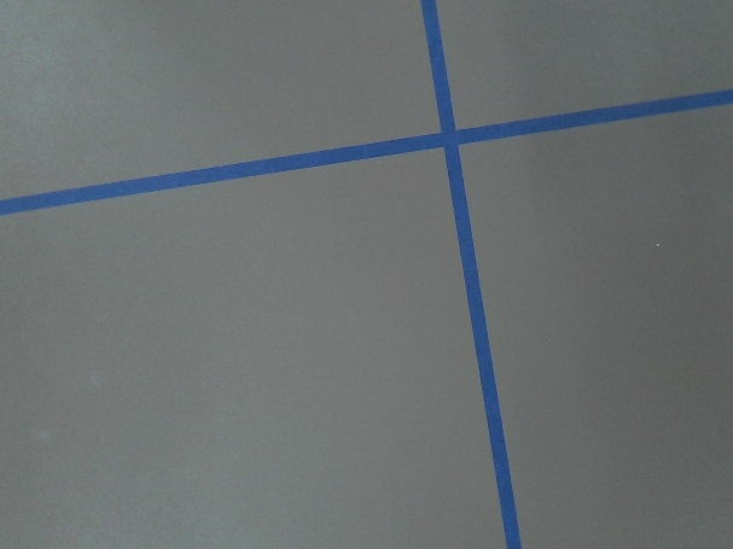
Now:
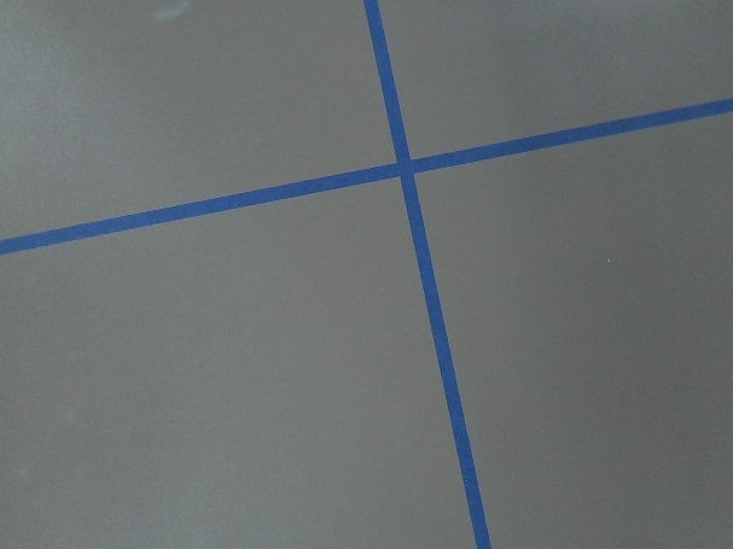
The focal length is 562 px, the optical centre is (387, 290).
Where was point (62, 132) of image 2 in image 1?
[94, 85]
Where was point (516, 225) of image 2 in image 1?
[562, 203]
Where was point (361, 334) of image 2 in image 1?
[396, 310]
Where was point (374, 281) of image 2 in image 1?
[412, 256]
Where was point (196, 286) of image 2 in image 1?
[227, 252]
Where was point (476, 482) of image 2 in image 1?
[507, 466]
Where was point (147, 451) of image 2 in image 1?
[172, 420]
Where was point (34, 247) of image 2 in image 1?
[62, 205]
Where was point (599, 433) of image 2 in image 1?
[637, 423]
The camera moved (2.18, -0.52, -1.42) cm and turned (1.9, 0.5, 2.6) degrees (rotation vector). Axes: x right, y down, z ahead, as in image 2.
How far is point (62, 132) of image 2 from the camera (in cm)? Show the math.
Match in image 1: (94, 85)
Lens distortion: small
With the camera's turn undone = (94, 85) rotated by (-1.9, -0.5, -2.6) degrees = (82, 118)
Shift in x = 82 - 62 = 20 px
Pixels from centre = 82 - 387 = -305 px
Depth = (focal length × move right - pixels from centre × move ahead) / shift = (562 × 2.18 - (-305) × (-1.42)) / 20 = (1225.16 - 433.1) / 20 = 792.06 / 20 = 39.6 cm
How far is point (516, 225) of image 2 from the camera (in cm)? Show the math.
Match in image 1: (562, 203)
Lens distortion: small
With the camera's turn undone = (562, 203) rotated by (-1.9, -0.5, -2.6) degrees = (552, 215)
Shift in x = 552 - 516 = 36 px
Pixels from centre = 552 - 387 = 165 px
Depth = (focal length × move right - pixels from centre × move ahead) / shift = (562 × 2.18 - 165 × (-1.42)) / 36 = (1225.16 - (-234.3)) / 36 = 1459.46 / 36 = 40.5 cm
